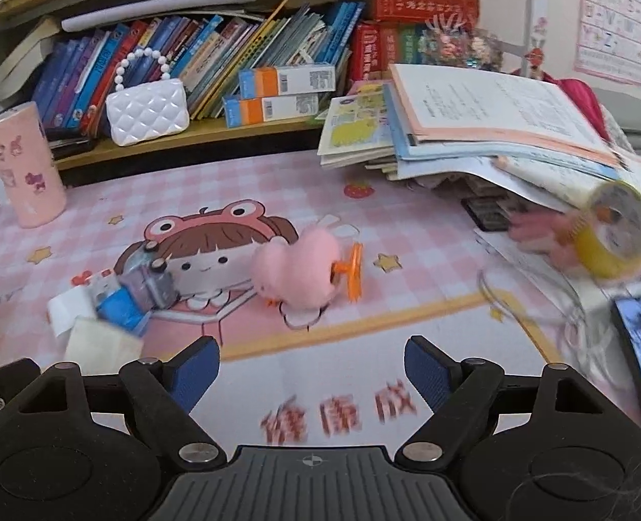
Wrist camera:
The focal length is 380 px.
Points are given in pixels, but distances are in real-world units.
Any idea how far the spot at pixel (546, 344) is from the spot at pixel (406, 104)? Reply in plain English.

About 30 centimetres.

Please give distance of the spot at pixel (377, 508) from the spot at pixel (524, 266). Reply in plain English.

~35 centimetres

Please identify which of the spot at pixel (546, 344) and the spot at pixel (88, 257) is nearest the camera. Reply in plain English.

The spot at pixel (546, 344) is in front.

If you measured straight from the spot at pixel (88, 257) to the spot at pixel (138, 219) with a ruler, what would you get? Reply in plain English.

Roughly 8 centimetres in a straight line.

